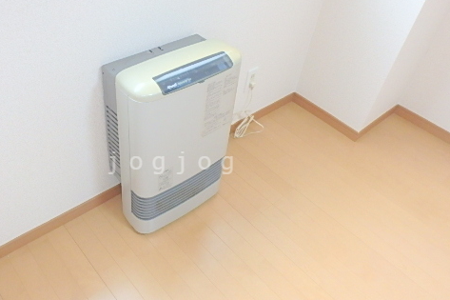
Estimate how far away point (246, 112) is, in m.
1.830
